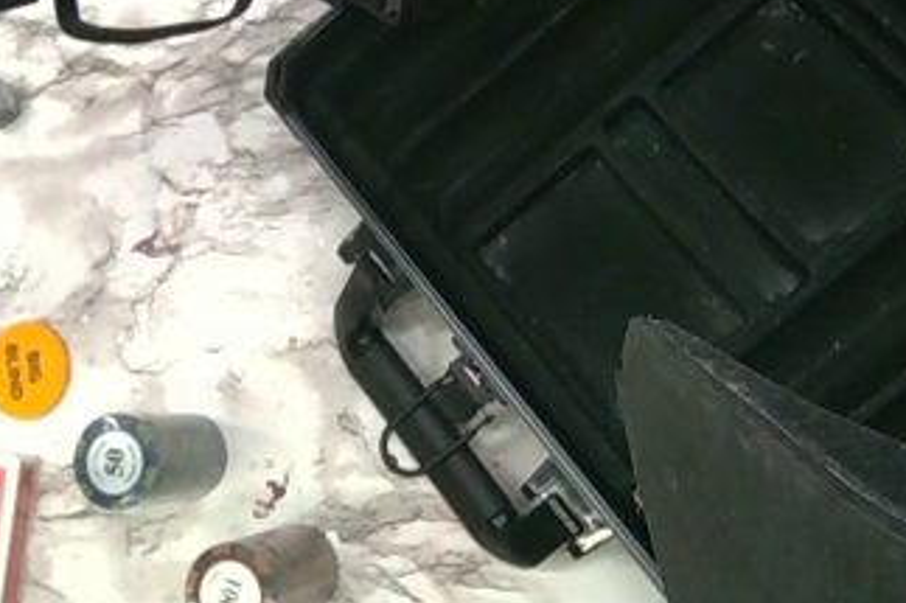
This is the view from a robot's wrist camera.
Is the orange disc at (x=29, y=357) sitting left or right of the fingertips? Should be left.
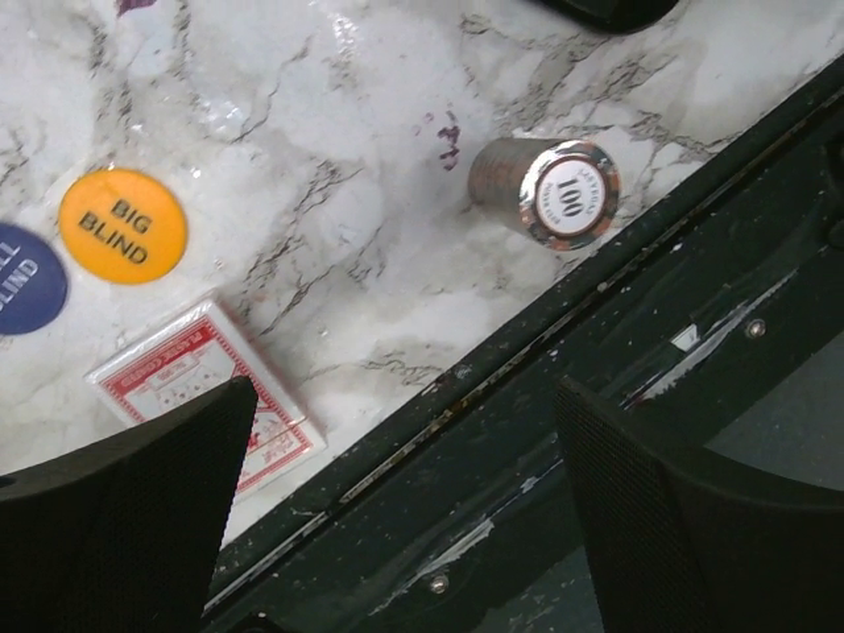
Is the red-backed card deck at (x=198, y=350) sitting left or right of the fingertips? Should be left.
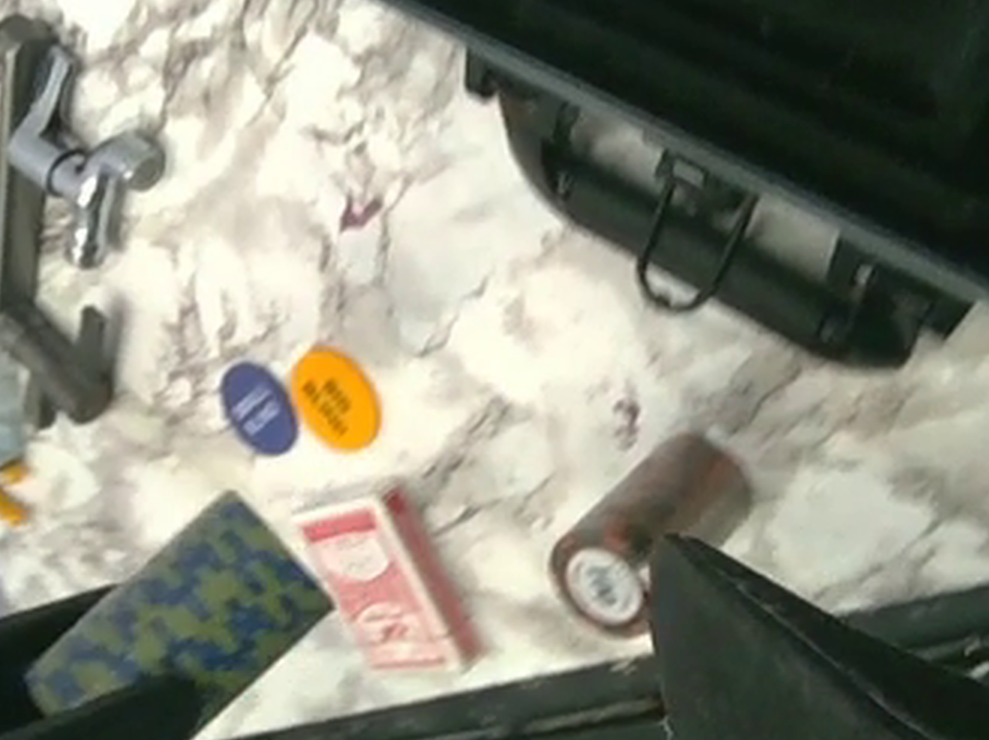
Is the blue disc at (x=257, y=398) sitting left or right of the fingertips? Should be left.
